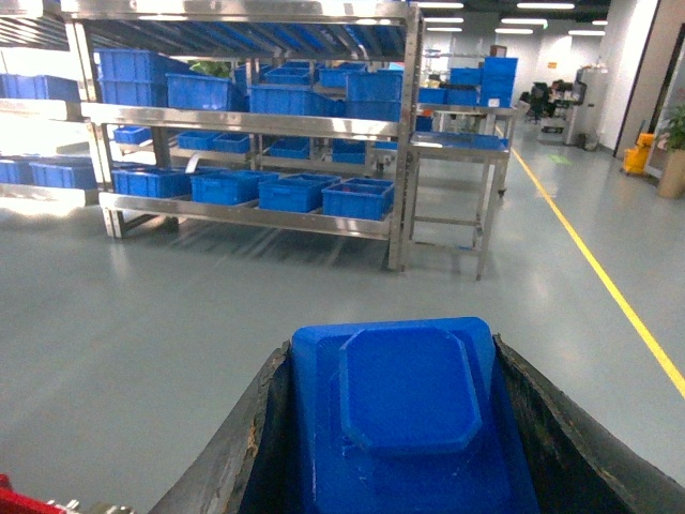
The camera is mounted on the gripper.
<question>For this image, determine the depth of the spot at pixel (491, 374).</question>
<answer>The spot at pixel (491, 374) appears at a camera distance of 80 millimetres.</answer>
<question>Is the spot at pixel (80, 48) out past 6000 millimetres from the camera? Reply YES or NO.</question>
<answer>NO</answer>
<question>Determine whether the spot at pixel (334, 479) or the spot at pixel (74, 17) is closer to the camera.</question>
<answer>Comparing the spot at pixel (334, 479) and the spot at pixel (74, 17), the smaller distance from the camera belongs to the spot at pixel (334, 479).</answer>
<question>Depth of the spot at pixel (359, 434) from the viewer?</question>
<answer>The spot at pixel (359, 434) is at a depth of 72 millimetres.</answer>
